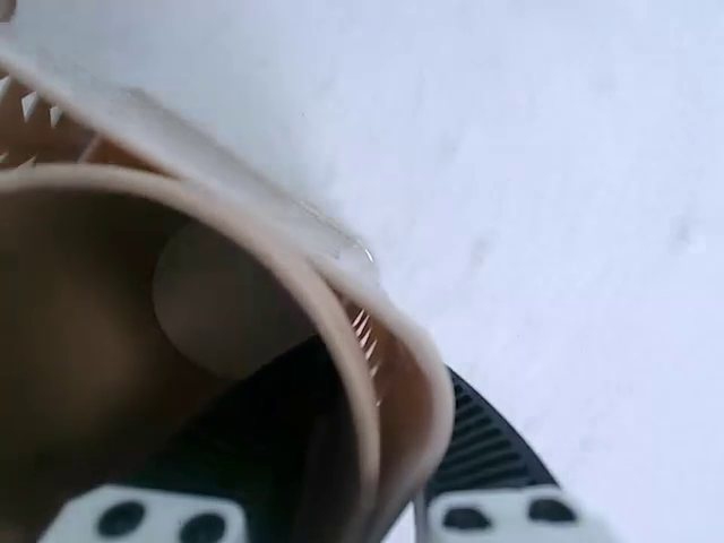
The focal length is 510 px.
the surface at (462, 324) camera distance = 8.8 in
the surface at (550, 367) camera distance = 8.9 in
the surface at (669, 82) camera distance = 8.0 in
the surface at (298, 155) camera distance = 8.2 in
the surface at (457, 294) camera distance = 8.7 in
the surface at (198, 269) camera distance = 7.4 in
